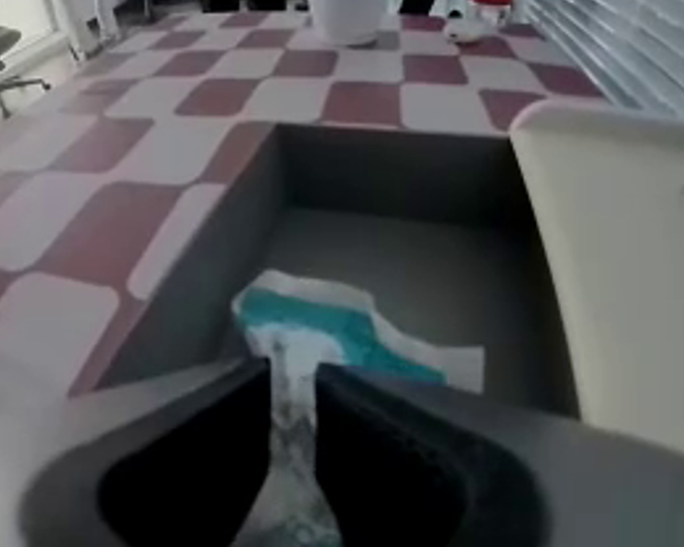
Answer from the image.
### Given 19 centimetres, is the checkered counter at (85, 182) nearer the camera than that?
no

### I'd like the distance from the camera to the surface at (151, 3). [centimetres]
324.9 centimetres

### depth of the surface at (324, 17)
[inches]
15.6 inches

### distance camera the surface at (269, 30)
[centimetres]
47.5 centimetres

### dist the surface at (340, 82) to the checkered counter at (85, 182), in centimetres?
24.7 centimetres

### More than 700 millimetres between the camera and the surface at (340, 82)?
no

